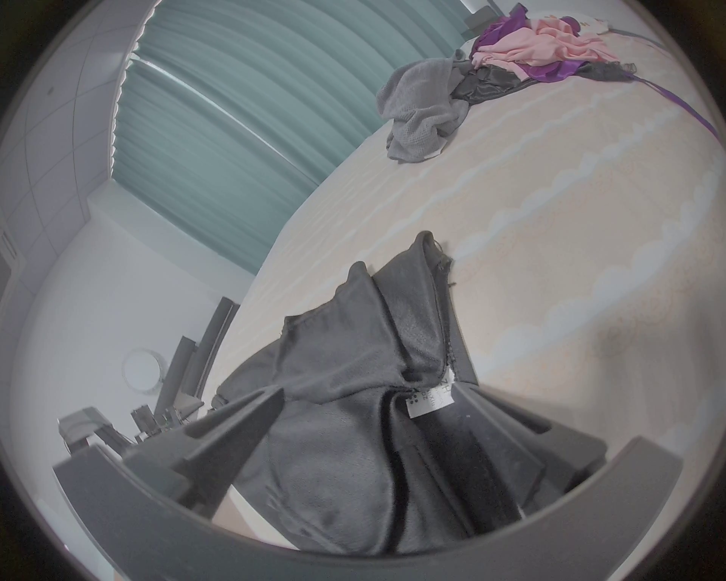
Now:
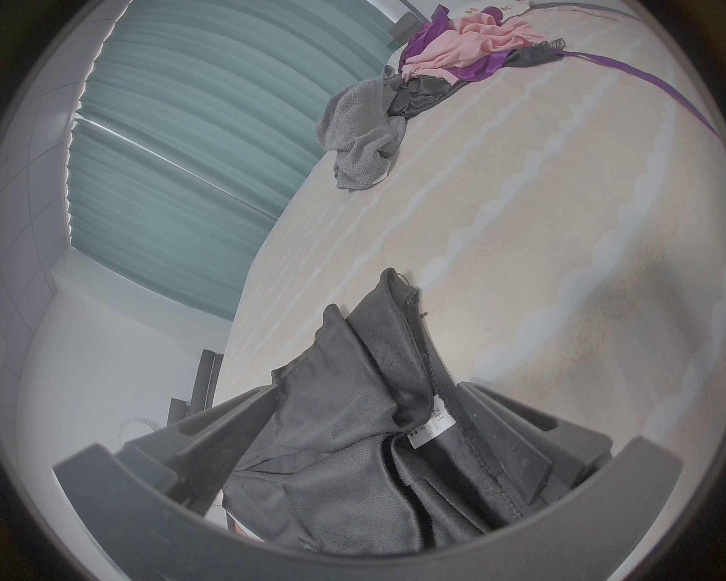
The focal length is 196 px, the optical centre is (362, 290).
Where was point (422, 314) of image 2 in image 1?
[450, 284]
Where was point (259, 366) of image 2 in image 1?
[273, 315]
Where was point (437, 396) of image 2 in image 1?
[448, 367]
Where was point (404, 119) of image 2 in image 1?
[467, 104]
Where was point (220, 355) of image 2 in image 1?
[237, 305]
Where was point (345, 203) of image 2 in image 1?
[392, 173]
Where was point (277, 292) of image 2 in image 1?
[306, 249]
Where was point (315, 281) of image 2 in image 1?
[347, 242]
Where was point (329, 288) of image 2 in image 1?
[359, 249]
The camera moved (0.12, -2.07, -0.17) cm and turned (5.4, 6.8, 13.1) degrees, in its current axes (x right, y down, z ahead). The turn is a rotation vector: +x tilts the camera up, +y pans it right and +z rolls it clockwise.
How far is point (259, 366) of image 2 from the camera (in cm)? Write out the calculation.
Same point in image 1: (273, 315)
Lens distortion: too large to triangulate
Depth ≈ 33.9 cm
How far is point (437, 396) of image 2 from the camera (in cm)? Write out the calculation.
Same point in image 1: (448, 367)
Lens distortion: too large to triangulate
Depth ≈ 10.0 cm
